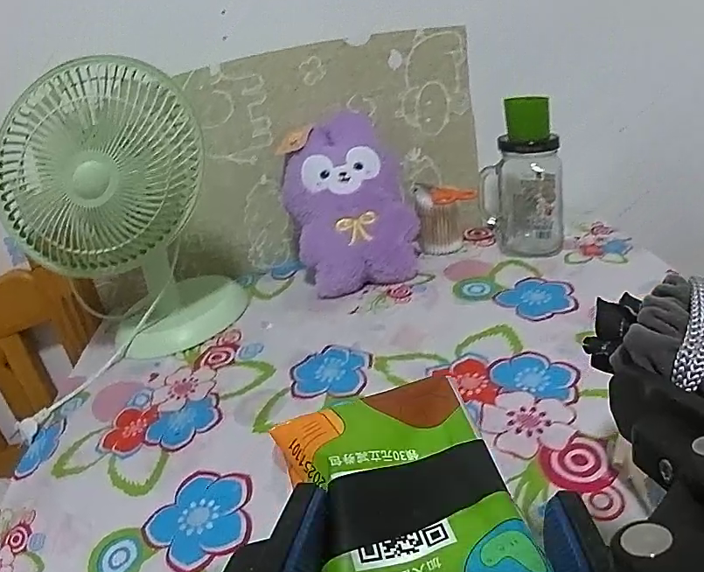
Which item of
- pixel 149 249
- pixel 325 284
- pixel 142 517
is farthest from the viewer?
pixel 325 284

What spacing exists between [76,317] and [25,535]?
39.6 centimetres

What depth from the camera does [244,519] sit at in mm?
328

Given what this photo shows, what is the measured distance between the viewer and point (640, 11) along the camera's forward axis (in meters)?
0.630

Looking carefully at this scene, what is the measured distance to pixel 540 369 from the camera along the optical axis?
16.22 inches

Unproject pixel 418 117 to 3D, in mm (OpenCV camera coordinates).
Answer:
(81, -223, 682)

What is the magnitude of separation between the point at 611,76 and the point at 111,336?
763mm

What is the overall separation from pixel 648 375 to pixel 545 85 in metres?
0.668

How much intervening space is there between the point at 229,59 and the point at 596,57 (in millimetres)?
493

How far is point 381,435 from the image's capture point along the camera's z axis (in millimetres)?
127

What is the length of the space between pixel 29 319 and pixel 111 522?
0.461m

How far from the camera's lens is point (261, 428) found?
0.416m

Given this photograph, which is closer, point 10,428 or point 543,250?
point 543,250

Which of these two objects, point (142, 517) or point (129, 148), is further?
point (129, 148)

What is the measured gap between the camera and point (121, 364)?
56.7cm

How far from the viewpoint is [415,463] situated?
0.395ft

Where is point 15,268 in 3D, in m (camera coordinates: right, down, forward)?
(-0.494, -0.043, 0.676)

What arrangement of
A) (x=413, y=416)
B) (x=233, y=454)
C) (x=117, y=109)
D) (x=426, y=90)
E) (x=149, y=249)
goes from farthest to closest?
(x=426, y=90) → (x=149, y=249) → (x=117, y=109) → (x=233, y=454) → (x=413, y=416)

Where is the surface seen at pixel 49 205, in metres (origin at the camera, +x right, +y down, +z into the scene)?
(-0.286, -0.083, 0.447)

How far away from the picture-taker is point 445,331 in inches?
19.40

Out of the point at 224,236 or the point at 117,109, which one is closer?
the point at 117,109

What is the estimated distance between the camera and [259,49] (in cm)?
63.0

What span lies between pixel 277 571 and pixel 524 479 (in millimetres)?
270
